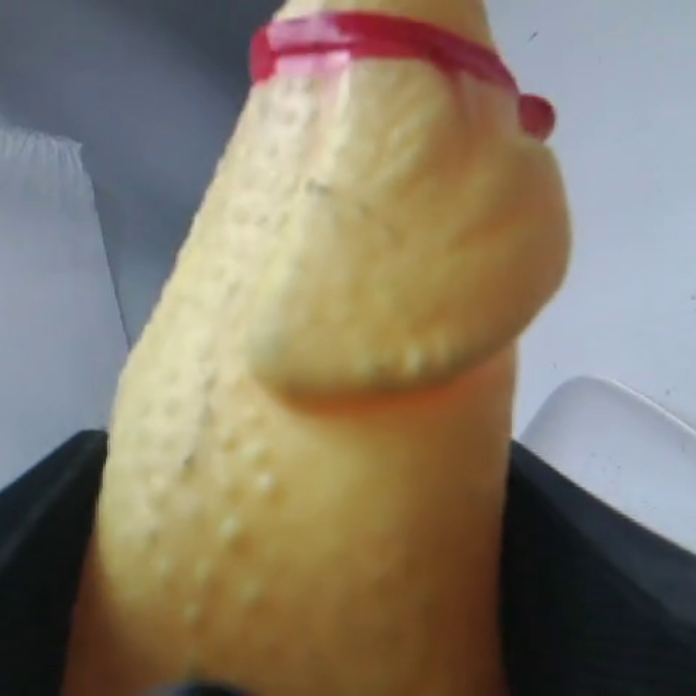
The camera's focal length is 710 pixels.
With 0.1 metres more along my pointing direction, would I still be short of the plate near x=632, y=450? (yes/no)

Yes.

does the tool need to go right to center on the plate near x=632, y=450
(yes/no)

Yes.

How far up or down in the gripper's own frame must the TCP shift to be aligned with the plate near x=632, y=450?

Down by 0.113 metres.

